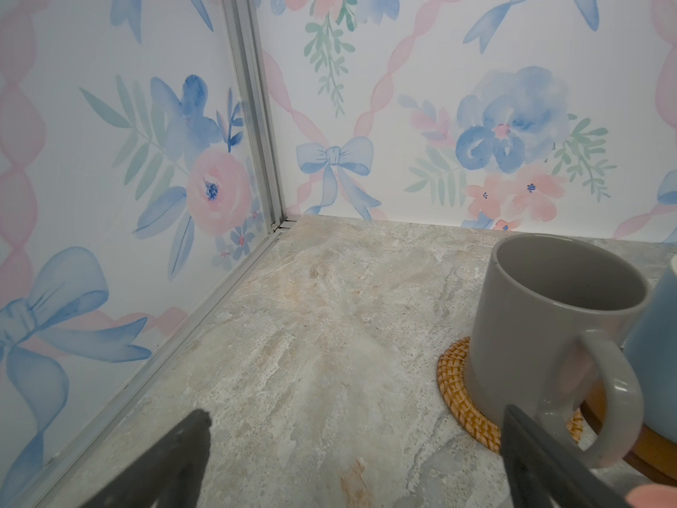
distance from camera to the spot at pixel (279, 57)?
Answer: 18.5 inches.
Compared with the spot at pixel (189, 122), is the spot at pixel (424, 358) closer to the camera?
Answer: Yes.
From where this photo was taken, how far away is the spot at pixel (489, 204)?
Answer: 18.9 inches.
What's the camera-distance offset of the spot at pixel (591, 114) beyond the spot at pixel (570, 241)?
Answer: 7.7 inches.
